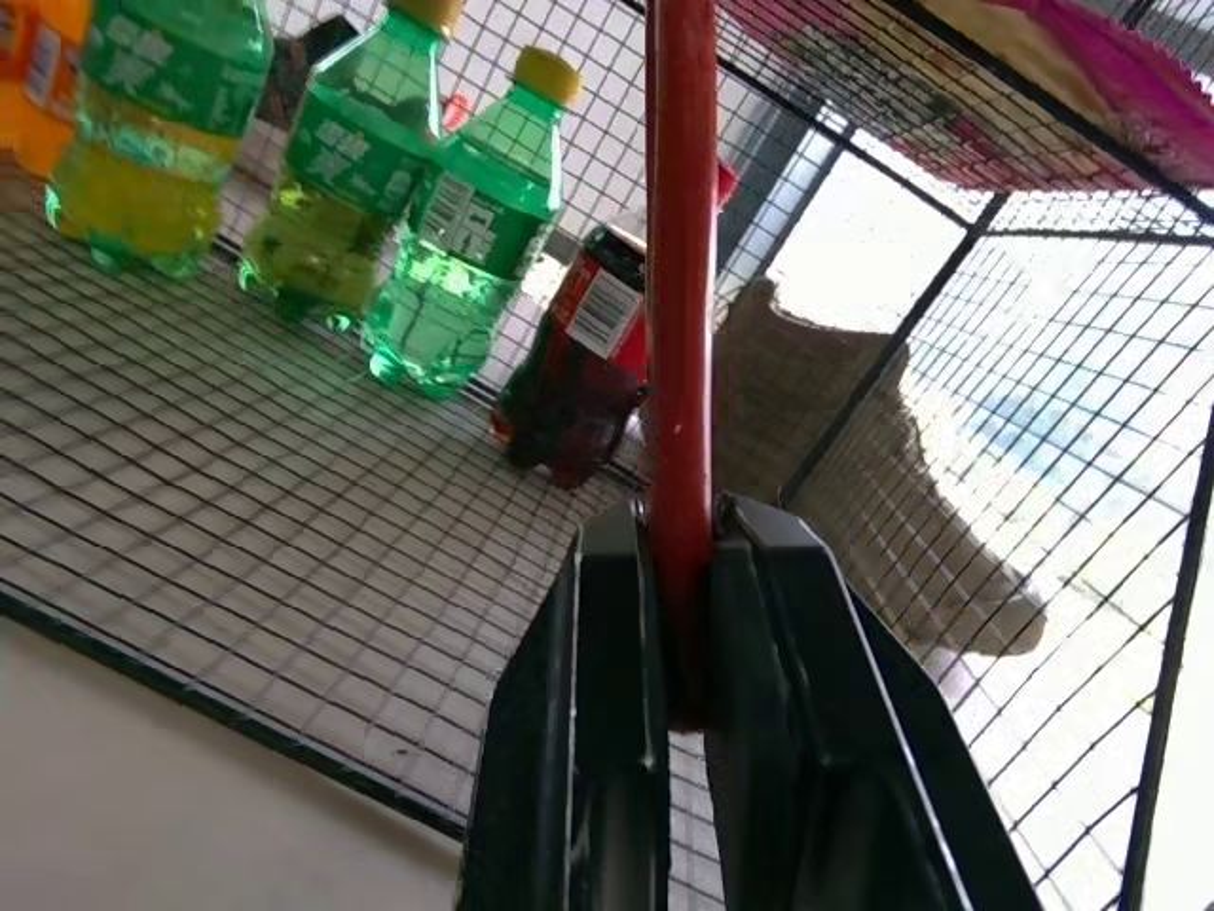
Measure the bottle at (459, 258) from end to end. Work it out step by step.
Physical span ≈ 14.5 cm
Edge pixels: (400, 378), (559, 58)
Apparent span = sqrt((559 - 400)^2 + (378 - 58)^2) = 357 px
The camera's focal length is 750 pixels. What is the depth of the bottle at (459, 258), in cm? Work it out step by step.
Depth = focal length * physical span / apparent span = 750 * 14.5 / 357 = 30.5 cm
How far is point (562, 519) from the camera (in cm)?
31.7
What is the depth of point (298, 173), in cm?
30.1
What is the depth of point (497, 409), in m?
0.327
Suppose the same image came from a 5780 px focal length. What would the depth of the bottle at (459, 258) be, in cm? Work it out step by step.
Depth = focal length * physical span / apparent span = 5780 * 14.5 / 357 = 234.8 cm
